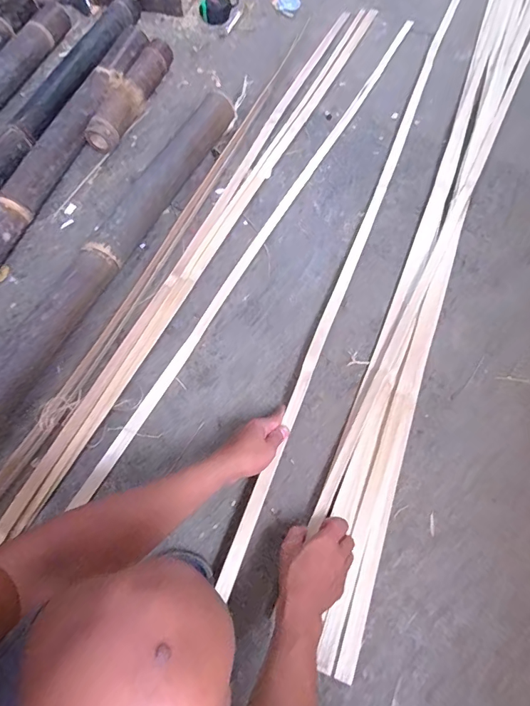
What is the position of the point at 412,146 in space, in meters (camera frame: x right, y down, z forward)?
(0.338, -0.476, 0.964)

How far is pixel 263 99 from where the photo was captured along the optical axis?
101.7 cm

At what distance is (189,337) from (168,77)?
2.512 feet

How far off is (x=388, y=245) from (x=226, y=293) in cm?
34.2

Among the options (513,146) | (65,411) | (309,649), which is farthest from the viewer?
(513,146)

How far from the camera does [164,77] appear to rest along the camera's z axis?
1.086m

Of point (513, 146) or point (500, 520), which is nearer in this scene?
point (500, 520)

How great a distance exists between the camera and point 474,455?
2.194 feet

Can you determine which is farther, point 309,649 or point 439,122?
point 439,122

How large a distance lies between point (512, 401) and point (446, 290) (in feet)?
0.745

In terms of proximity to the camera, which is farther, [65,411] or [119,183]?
[119,183]

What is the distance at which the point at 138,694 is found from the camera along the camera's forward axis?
196 mm

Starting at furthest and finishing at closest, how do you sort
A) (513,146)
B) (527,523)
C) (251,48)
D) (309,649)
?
(251,48), (513,146), (527,523), (309,649)

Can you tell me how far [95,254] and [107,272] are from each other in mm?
37

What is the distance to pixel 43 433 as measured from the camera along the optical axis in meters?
0.678

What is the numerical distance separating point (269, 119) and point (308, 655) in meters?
1.044

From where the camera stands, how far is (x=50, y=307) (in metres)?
0.721

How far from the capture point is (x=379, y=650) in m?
0.564

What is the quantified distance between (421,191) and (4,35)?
43.22 inches

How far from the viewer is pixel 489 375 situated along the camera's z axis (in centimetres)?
71.3

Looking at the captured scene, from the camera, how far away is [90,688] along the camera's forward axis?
19.4cm

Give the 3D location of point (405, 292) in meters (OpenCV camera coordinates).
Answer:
(0.263, -0.113, 0.784)

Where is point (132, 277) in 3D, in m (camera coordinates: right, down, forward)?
(-0.267, -0.153, 0.846)
